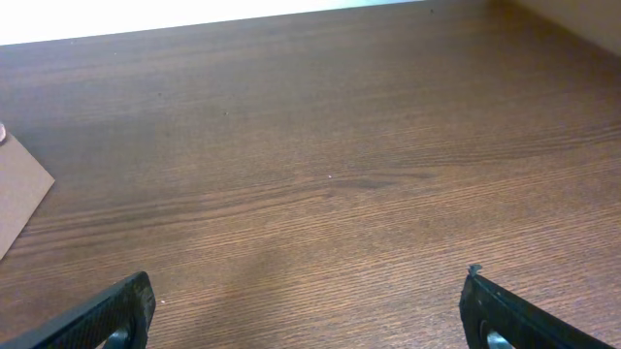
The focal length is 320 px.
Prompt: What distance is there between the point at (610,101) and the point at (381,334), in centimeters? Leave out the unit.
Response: 41

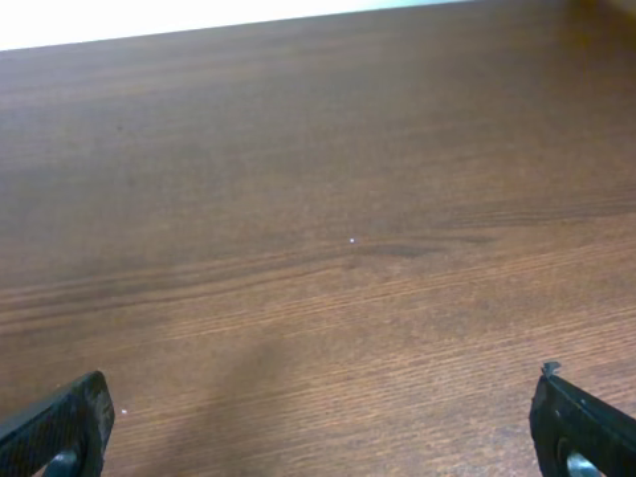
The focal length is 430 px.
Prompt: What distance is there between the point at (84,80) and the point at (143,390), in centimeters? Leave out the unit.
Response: 38

